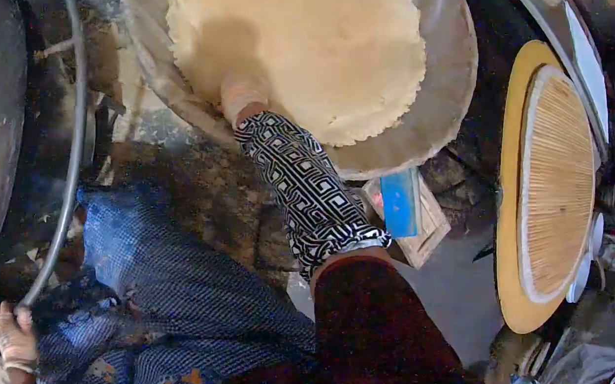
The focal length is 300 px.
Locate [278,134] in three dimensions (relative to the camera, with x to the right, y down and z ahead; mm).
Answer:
(-37, -76, 394)

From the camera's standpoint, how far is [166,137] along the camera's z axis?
2.622 feet

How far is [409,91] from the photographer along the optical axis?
649 mm

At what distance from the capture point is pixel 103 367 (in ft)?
1.14

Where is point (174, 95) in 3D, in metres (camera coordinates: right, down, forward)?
(-0.195, -0.147, 0.405)

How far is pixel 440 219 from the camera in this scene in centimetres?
68.6

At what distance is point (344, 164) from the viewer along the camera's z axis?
57.9cm

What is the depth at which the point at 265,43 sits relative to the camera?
56.5 centimetres

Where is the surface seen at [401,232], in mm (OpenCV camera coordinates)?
(207, 86, 631)

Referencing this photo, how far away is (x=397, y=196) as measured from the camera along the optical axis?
62.1 centimetres

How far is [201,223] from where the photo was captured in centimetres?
80.4

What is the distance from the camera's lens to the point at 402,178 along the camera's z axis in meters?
0.62
